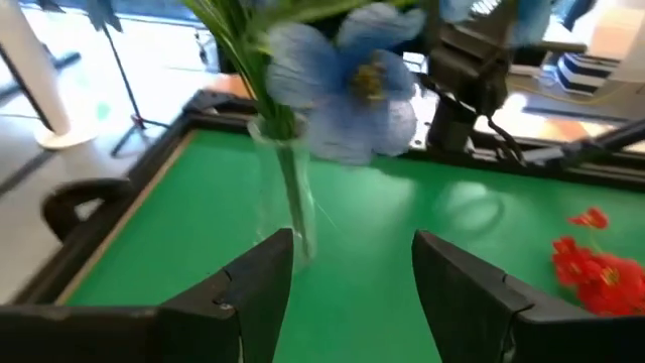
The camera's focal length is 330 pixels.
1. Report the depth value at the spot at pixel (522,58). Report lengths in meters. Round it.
Roughly 0.69 m from the viewpoint.
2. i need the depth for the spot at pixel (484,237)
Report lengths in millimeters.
Somewhere near 350 mm.
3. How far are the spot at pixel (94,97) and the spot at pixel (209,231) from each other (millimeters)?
Best guess: 2269 mm.
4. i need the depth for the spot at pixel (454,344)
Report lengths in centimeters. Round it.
The depth is 8 cm.
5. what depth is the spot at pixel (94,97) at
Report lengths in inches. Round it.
About 81 in from the camera.
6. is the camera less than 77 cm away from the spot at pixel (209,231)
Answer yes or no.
Yes.
